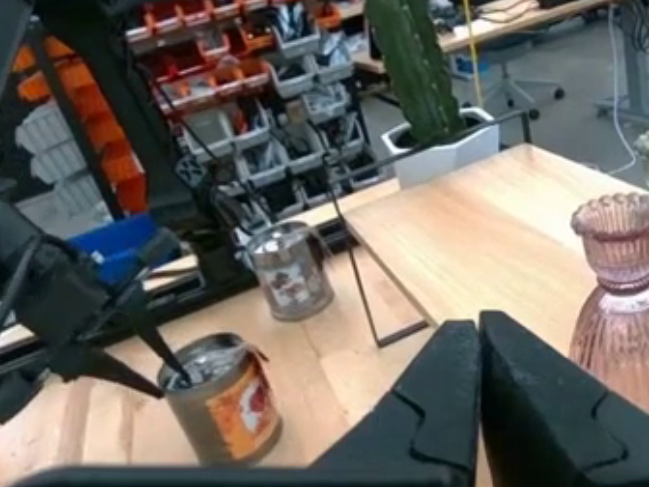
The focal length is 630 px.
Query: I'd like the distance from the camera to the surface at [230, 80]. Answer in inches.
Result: ~94.9 in
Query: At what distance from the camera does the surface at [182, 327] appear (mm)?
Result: ~794 mm
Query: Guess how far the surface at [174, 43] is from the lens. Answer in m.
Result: ~2.339 m
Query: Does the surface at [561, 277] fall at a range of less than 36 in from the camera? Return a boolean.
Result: True
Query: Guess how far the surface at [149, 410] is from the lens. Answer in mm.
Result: ~661 mm
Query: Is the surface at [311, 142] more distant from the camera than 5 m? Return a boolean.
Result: False
